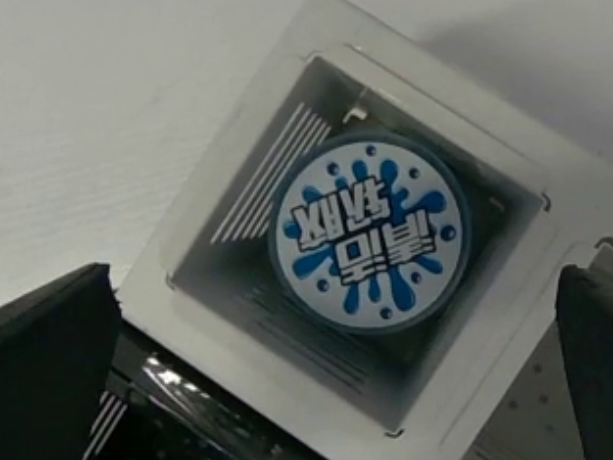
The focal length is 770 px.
What is the Euclidean distance between the point at (476, 345) and the point at (216, 298)? (in cm) Roughly is fine.
7 centimeters or so.
Tell me which of the point at (226, 194) and the point at (471, 47) sits nearer to the lens.
Closer: the point at (226, 194)
Depth to the point at (355, 65), please. (in cm) Roughly is fine.
It's 21 centimeters away.
